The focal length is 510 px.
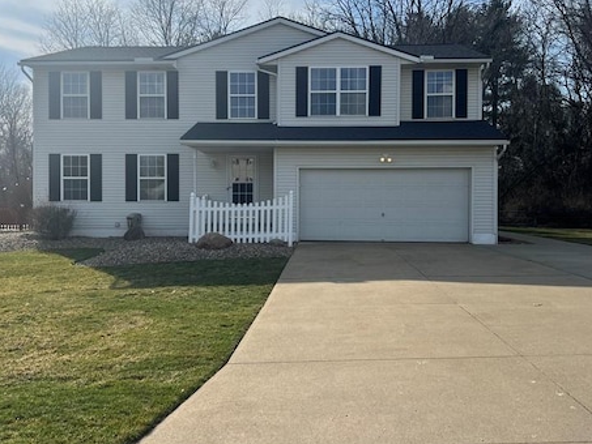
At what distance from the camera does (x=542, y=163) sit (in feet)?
99.0

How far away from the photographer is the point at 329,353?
5.10 m

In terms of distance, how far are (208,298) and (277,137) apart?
810 cm

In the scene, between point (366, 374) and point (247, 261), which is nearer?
point (366, 374)

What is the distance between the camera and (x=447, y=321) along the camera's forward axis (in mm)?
6172

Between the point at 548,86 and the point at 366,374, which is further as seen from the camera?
the point at 548,86

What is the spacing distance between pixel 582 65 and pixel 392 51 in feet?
73.0

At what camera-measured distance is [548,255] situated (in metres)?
12.6

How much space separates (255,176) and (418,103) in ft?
19.3

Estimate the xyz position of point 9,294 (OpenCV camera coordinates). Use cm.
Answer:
(-448, 113, 813)

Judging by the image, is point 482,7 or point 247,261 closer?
point 247,261

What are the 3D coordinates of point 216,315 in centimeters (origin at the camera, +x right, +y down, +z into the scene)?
(-102, 119, 664)

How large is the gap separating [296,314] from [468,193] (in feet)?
33.4

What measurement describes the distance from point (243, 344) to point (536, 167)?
29.2 m

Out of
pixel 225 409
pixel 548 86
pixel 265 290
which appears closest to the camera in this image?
pixel 225 409

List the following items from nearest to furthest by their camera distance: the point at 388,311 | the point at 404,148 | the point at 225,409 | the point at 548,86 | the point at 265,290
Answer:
the point at 225,409, the point at 388,311, the point at 265,290, the point at 404,148, the point at 548,86

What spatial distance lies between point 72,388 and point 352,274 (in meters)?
6.23

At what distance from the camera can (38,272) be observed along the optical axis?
411 inches

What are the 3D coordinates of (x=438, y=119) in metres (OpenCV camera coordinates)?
(4.61, -3.33, 16.50)

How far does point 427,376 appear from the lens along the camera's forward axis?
4398 millimetres

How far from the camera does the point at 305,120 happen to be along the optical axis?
15.8 metres

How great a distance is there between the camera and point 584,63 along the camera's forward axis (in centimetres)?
3134

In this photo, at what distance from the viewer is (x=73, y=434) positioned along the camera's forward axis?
131 inches
